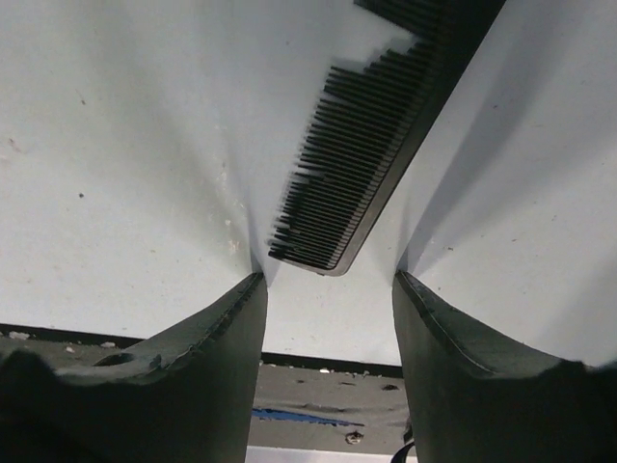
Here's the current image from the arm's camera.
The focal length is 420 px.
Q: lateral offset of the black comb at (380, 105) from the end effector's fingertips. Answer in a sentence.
Measured sideways from the fingers, the position of the black comb at (380, 105) is 1.2 cm to the right.
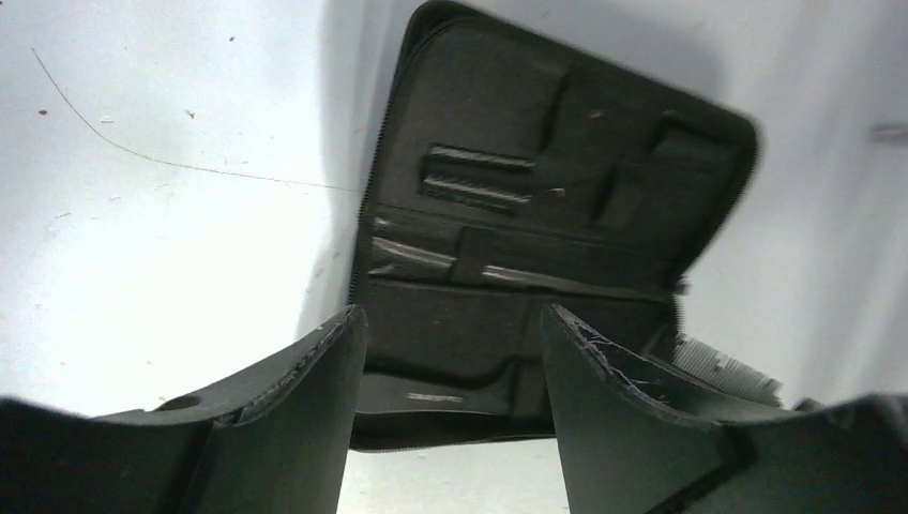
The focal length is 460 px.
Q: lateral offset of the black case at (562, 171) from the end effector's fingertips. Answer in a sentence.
Measured sideways from the fingers, the position of the black case at (562, 171) is 5.5 cm to the right.
